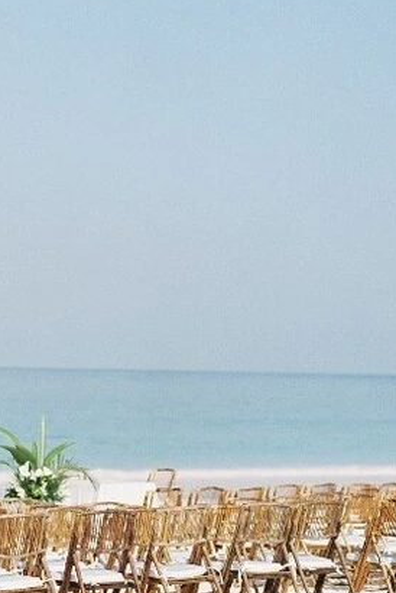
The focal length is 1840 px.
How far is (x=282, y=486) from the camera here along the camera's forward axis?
43.6 feet

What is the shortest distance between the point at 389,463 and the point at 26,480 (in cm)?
4547

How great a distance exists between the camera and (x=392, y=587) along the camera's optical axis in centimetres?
1172

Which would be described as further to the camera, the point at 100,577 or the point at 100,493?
the point at 100,493

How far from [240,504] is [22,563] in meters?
1.42

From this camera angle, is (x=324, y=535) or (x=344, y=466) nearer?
(x=324, y=535)

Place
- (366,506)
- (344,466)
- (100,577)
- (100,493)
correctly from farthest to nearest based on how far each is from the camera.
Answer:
(344,466) → (100,493) → (366,506) → (100,577)

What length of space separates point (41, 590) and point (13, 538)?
320mm

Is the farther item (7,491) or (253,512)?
(7,491)

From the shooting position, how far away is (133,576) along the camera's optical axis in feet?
33.4

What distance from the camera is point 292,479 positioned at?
4453 centimetres

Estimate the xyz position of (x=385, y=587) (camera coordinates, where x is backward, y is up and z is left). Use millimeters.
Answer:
(-12213, -1939, -1246)

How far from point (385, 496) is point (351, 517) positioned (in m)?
1.71

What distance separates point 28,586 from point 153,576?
2.98 ft

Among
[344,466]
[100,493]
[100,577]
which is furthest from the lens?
[344,466]

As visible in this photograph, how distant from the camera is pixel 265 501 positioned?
11.3 meters

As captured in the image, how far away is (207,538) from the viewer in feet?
35.4

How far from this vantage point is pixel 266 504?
10688 mm

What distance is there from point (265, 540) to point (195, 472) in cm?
3886

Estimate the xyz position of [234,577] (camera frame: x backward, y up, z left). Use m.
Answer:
(-11.17, -1.71, -0.23)

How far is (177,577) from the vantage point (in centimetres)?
1042

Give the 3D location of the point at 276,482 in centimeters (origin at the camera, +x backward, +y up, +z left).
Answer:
(-4155, -421, -178)

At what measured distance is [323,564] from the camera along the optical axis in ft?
36.2
